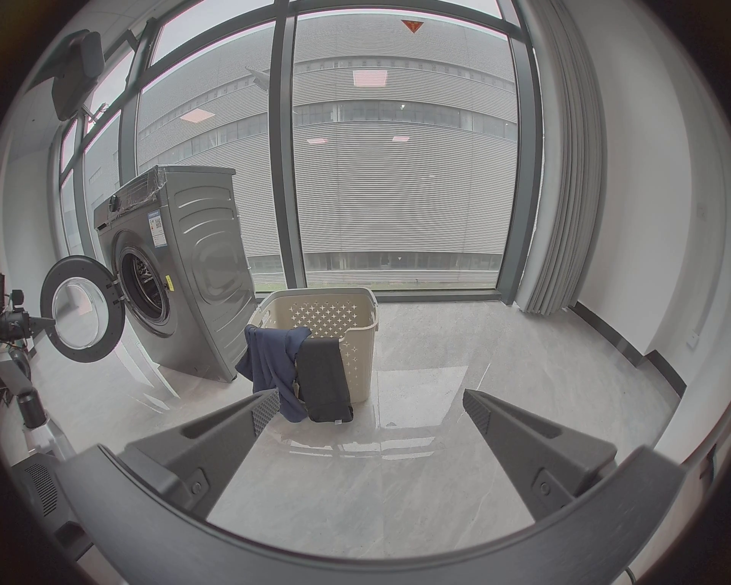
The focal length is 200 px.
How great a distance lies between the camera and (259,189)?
104.5cm

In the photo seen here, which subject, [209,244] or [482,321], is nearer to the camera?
[209,244]

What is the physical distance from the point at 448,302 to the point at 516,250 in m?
0.599

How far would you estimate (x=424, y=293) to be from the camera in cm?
134.2

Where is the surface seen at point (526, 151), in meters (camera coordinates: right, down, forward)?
(1.013, -0.887, 0.859)

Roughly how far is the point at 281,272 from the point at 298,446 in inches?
42.37

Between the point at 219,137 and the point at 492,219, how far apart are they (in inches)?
73.85

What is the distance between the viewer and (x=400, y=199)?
1.120 m

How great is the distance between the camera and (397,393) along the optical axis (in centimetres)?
69.6

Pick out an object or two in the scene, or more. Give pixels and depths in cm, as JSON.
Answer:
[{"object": "basket", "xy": [334, 321], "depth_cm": 76.7}]

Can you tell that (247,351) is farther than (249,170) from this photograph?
No

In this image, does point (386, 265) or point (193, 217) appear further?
point (386, 265)

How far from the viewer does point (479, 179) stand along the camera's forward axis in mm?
1045

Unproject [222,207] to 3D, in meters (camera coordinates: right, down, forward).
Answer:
(-0.571, -0.336, 0.647)

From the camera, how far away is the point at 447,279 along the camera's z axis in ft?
4.474

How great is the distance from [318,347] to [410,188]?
3.414 feet

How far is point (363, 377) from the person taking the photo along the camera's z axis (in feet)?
1.962

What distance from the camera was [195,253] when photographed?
0.528 meters
